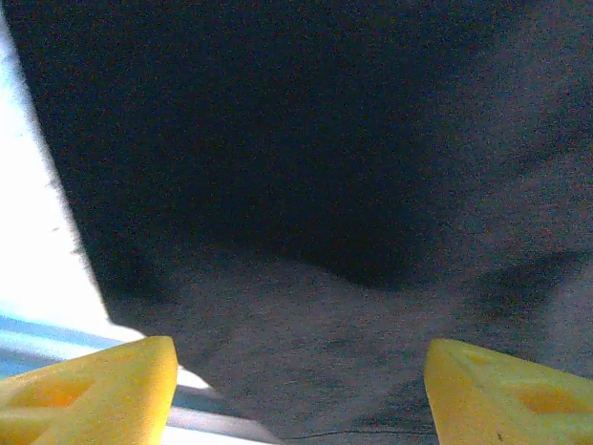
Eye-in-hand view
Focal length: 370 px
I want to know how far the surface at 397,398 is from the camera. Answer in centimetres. 13.2
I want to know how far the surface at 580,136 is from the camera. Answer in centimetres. 9.5
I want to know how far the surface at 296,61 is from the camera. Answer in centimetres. 8.4
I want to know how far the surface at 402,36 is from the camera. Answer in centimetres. 8.3
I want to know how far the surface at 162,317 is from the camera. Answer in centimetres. 11.3
